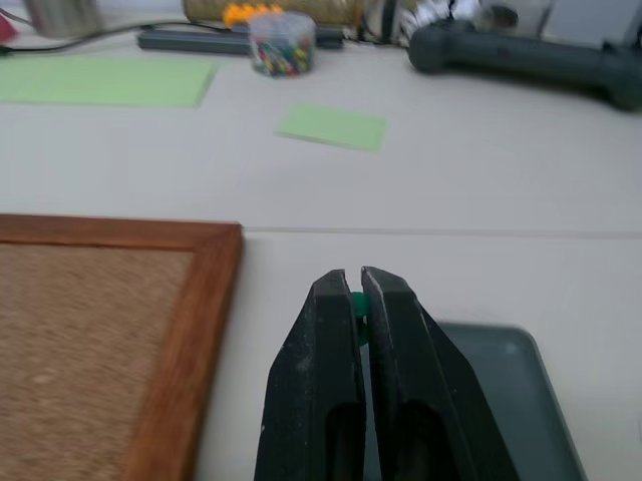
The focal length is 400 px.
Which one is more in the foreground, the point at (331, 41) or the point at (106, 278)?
the point at (106, 278)
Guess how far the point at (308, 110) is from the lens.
317 millimetres
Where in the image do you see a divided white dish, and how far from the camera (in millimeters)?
no divided white dish visible
